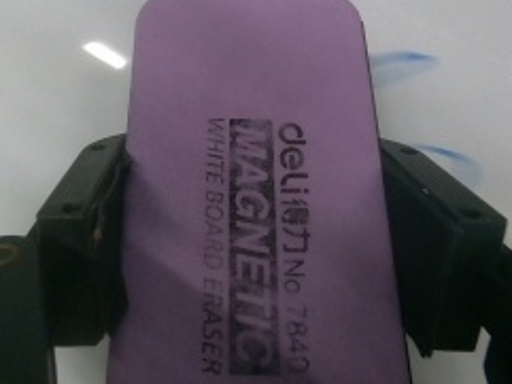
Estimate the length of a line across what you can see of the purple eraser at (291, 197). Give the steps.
Actual size ≈ 4.4 cm
Endpoints: (126, 197), (383, 197)
Size in the image = 383 - 126 = 257 px
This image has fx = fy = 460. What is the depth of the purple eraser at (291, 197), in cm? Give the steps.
Depth = focal length * actual size / size in the image = 460 * 4.4 / 257 = 7.9 cm
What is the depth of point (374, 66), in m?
0.129
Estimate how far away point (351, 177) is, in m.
0.079
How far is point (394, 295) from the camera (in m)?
0.073
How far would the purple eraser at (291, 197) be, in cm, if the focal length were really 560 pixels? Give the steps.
Depth = focal length * actual size / size in the image = 560 * 4.4 / 257 = 9.6 cm
